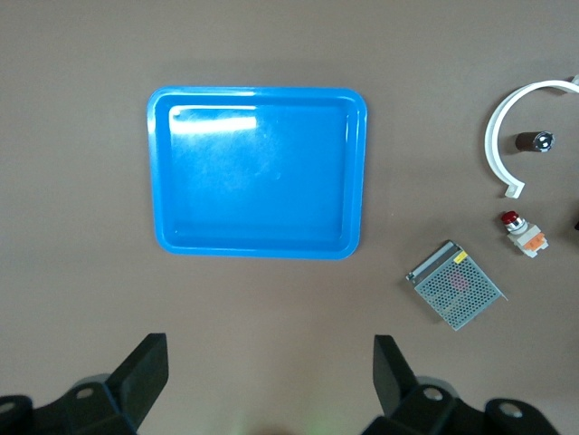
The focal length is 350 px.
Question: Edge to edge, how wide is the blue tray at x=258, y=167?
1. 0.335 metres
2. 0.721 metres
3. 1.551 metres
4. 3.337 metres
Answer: 1

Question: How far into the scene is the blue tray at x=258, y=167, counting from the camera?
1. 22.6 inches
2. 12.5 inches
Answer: 1

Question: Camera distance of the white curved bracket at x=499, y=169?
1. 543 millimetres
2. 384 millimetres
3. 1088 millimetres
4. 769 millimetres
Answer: 1

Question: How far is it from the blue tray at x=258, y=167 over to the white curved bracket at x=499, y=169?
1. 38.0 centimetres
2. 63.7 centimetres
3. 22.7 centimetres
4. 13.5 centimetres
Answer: 1

